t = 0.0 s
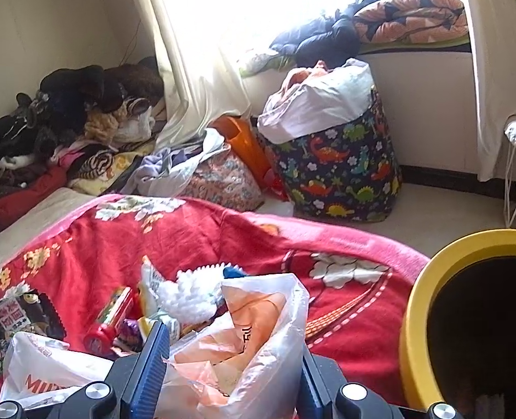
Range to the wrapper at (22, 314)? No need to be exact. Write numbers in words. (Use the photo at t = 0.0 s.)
sixteen centimetres
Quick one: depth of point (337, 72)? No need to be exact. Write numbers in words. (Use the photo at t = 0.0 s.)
one hundred eleven centimetres
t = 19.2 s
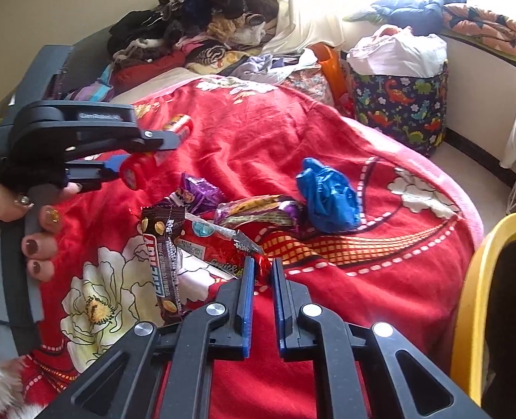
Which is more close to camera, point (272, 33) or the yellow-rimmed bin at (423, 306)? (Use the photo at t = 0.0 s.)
the yellow-rimmed bin at (423, 306)
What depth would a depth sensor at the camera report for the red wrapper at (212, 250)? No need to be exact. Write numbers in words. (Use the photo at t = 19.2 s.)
thirteen centimetres
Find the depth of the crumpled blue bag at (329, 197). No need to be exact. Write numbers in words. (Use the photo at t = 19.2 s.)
sixteen centimetres
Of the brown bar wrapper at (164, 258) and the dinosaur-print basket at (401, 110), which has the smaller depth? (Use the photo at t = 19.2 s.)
the brown bar wrapper
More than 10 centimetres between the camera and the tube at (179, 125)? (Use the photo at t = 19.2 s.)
yep
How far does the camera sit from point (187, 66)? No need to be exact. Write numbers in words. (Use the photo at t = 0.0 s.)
one hundred sixty-one centimetres
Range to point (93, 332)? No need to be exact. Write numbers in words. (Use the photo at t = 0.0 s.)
twenty-five centimetres
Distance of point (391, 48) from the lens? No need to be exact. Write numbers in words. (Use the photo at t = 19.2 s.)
sixty-five centimetres
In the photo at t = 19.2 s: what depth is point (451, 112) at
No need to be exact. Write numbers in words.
eighty-five centimetres
